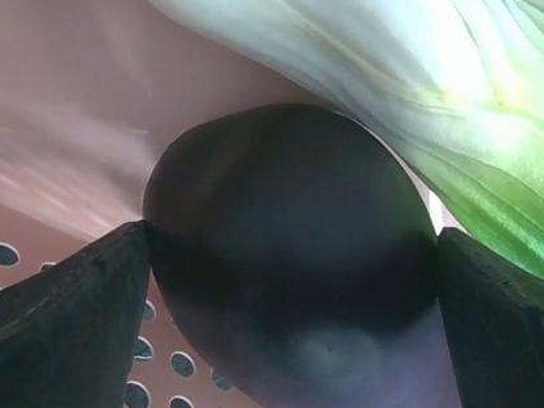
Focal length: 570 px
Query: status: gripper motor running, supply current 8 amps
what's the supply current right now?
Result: the supply current is 8 amps.
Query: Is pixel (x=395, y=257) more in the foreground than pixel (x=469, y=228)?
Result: yes
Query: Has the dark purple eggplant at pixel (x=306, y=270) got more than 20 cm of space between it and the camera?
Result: no
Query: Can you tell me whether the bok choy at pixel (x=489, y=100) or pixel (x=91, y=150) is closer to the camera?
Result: the bok choy at pixel (x=489, y=100)
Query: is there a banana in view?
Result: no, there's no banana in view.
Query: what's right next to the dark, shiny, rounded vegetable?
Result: a leafy vegetable with pale stalks
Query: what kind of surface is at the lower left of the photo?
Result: a pinkish surface with round holes
